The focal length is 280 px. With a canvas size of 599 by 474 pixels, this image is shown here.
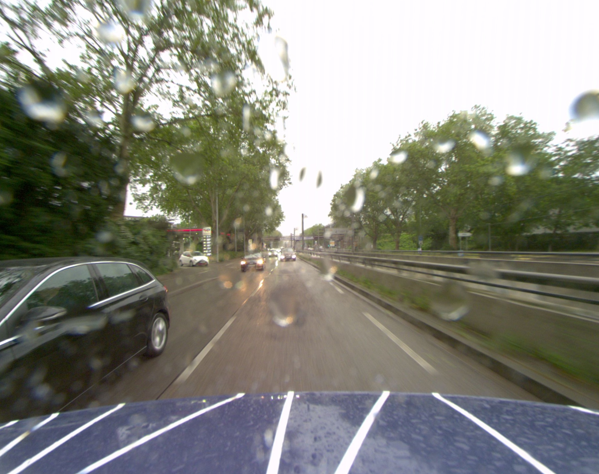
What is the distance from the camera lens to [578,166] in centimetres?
3512

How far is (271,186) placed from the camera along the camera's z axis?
4536 cm

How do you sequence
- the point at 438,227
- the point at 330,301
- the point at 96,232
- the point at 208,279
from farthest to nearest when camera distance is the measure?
the point at 438,227 > the point at 208,279 > the point at 96,232 > the point at 330,301

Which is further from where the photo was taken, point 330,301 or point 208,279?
point 208,279

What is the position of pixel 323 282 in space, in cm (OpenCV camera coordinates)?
(114, 222, 1370)

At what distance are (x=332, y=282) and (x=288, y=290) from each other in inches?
124

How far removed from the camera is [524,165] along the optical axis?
1278 inches

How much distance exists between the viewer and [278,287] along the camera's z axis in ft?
38.4

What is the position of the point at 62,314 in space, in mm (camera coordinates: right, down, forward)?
(-2527, 823, 2891)

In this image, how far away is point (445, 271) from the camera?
1889 cm

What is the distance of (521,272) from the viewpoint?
13.0 metres

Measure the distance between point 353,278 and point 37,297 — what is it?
10383 mm

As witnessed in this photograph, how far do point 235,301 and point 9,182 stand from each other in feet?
28.1

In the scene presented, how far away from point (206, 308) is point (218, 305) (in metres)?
0.44

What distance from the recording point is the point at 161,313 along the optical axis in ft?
14.0

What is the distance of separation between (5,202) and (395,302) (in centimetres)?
1239

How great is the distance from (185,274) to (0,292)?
17.1m

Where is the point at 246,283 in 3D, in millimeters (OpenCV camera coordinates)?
(-2636, 2295, 13590)

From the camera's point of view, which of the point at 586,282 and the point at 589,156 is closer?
the point at 586,282

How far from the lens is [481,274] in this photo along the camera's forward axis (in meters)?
15.5

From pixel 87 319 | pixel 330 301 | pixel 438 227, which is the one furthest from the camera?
pixel 438 227

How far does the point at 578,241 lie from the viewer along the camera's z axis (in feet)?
137

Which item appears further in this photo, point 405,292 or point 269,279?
point 269,279
